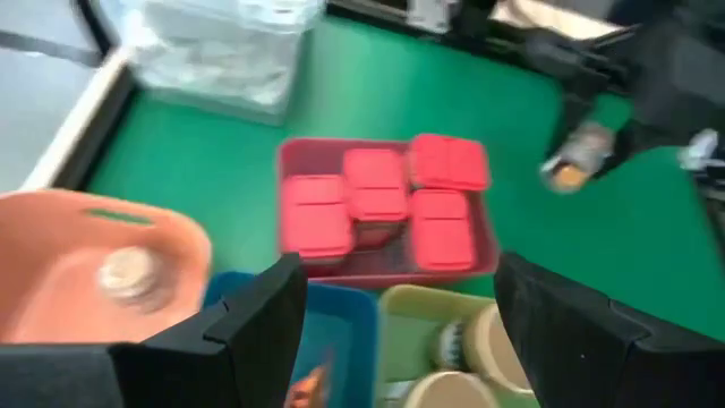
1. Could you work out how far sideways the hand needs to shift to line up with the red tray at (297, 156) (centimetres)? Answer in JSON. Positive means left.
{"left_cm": 7.0}
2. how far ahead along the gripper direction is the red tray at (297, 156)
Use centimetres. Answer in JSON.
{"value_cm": 21.5}
